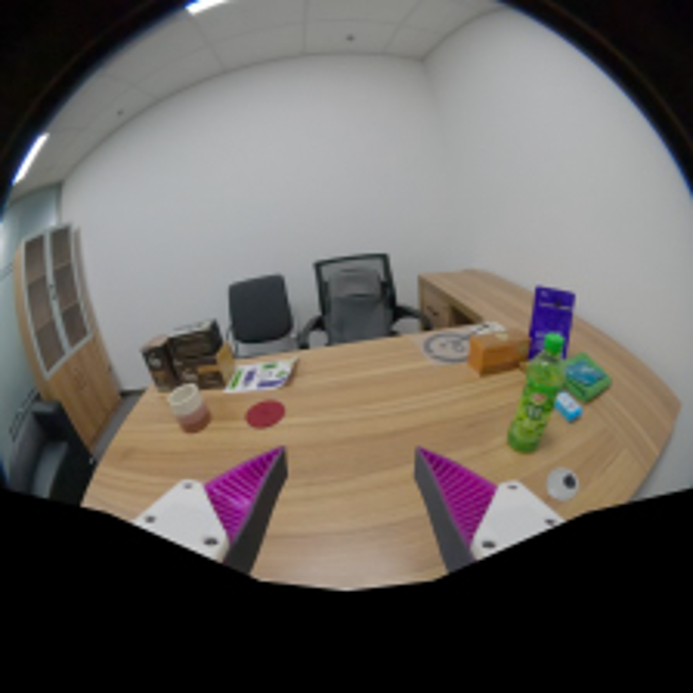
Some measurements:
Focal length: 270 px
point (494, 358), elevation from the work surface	40 mm
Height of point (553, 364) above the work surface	165 mm
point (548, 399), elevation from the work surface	114 mm
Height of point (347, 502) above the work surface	0 mm
